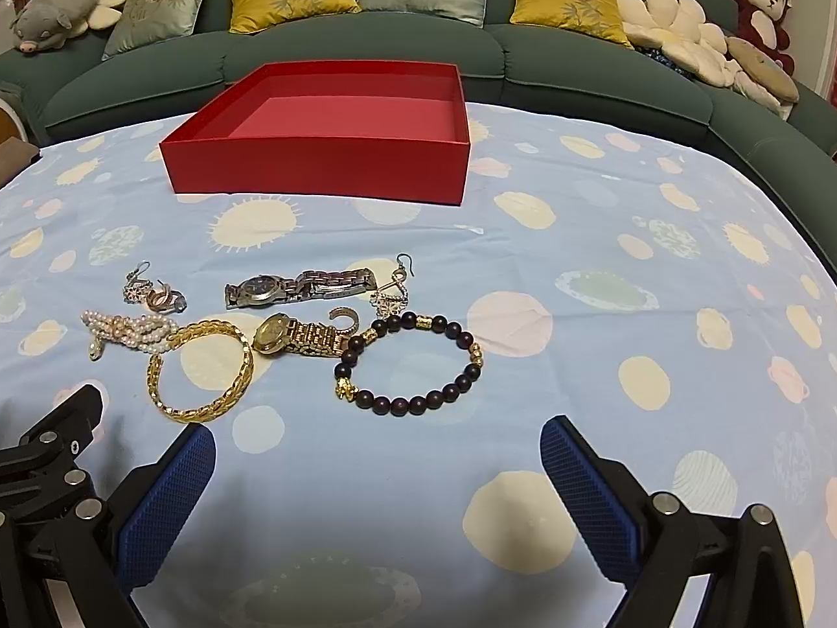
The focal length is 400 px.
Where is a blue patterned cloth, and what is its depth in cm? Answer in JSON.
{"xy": [361, 566], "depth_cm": 12.7}
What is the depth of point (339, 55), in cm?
82.3
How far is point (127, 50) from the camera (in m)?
1.022
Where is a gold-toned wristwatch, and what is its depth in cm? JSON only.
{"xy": [282, 332], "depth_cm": 18.9}
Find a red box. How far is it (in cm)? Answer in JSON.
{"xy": [386, 154], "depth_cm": 25.7}
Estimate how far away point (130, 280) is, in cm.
23.4
